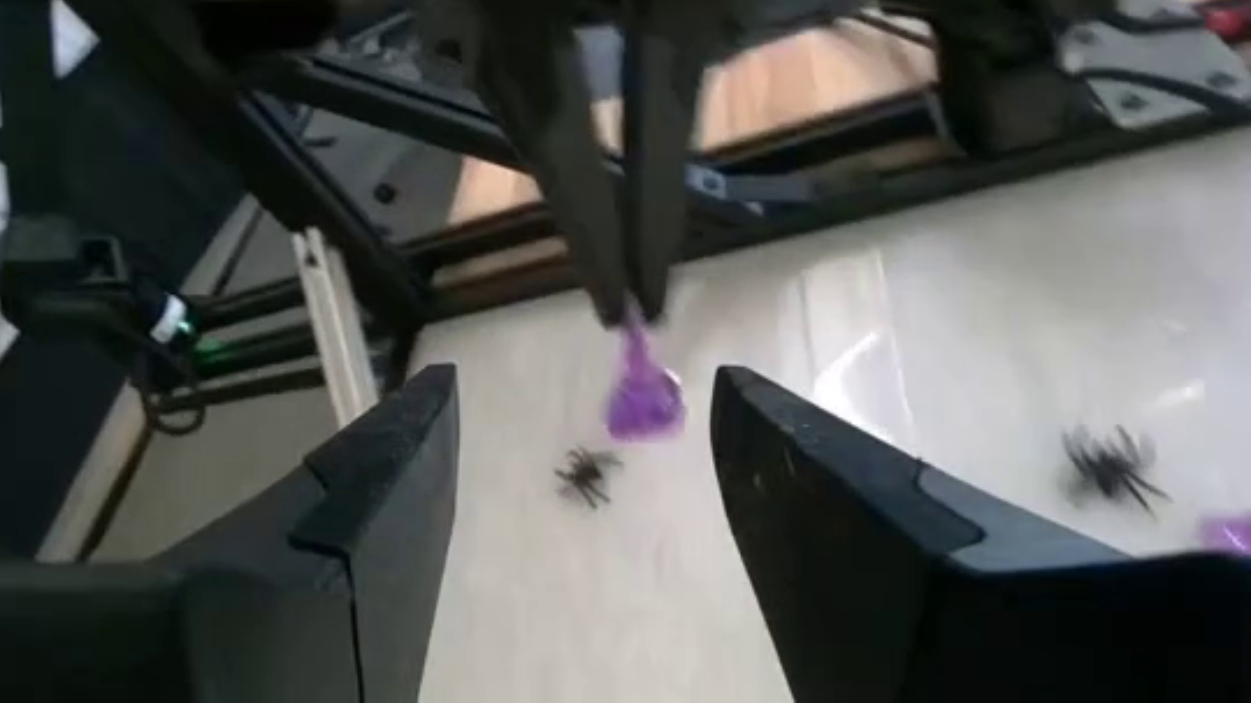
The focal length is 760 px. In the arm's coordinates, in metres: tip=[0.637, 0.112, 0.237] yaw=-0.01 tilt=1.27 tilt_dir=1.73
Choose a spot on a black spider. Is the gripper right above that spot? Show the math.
Black spider: pixel (1110, 462)
Going straight down, the gripper lands: below the picture
Offset right in the picture ≈ 0.109 m
Offset up in the picture ≈ 0.092 m
Picture right, in the arm's axes = (cos(yaw), sin(yaw)) = (cos(-0.01), sin(-0.01)) = (1.000, -0.010)
Picture up, in the arm's axes = (-sin(yaw), cos(yaw)) = (0.010, 1.000)
Move = offset right × picture right + offset up × picture up = 0.109 × (1.000, -0.010) + 0.092 × (0.010, 1.000) = (0.110, 0.091) m
New position = tip + move = (0.637, 0.112) + (0.110, 0.091) = (0.747, 0.203) m
Distance to move = √(0.110² + 0.091²) = 0.143 m
Lined up (within 0.02 m)? 0.143 ≥ 0.02, so no
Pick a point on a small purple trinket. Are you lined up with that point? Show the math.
Small purple trinket: pixel (1240, 532)
Going straight down, the gripper lands: below the picture
Offset right in the picture ≈ 0.130 m
Offset up in the picture ≈ 0.061 m
Picture right, in the arm's axes = (cos(yaw), sin(yaw)) = (cos(-0.01), sin(-0.01)) = (1.000, -0.010)
Picture up, in the arm's axes = (-sin(yaw), cos(yaw)) = (0.010, 1.000)
Move = offset right × picture right + offset up × picture up = 0.130 × (1.000, -0.010) + 0.061 × (0.010, 1.000) = (0.131, 0.060) m
New position = tip + move = (0.637, 0.112) + (0.131, 0.060) = (0.768, 0.172) m
Distance to move = √(0.131² + 0.060²) = 0.144 m
Lined up (within 0.02 m)? 0.144 ≥ 0.02, so no
